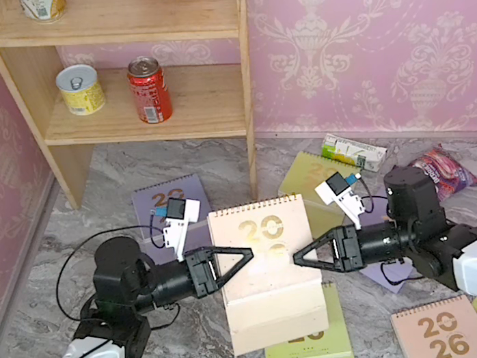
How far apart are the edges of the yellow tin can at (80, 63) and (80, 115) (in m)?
0.099
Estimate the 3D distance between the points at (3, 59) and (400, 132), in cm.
87.1
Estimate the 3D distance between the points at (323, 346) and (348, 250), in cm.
26.0
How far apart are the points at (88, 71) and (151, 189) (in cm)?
28.7
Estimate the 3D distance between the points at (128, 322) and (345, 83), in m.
0.720
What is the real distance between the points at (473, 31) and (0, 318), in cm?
110.8
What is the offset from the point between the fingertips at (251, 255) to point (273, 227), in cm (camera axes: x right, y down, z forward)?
3.4, -4.2, 0.8
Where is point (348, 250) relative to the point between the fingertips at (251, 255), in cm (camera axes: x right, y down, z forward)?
13.9, -1.4, -5.3
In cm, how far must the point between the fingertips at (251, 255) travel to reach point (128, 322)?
20.1
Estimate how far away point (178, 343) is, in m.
0.909
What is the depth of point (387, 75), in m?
1.128
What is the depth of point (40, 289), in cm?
97.8
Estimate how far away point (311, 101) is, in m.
1.182
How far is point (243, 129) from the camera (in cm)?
94.7
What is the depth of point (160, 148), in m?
1.211
